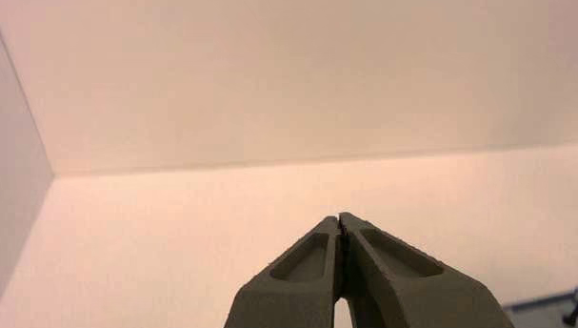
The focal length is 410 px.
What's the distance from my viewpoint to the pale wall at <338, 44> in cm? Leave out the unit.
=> 60.3
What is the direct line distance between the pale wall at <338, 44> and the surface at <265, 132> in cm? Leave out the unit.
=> 18.8
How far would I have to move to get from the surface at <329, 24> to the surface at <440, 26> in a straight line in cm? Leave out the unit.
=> 17.1
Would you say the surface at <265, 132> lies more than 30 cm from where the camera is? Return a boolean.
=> True
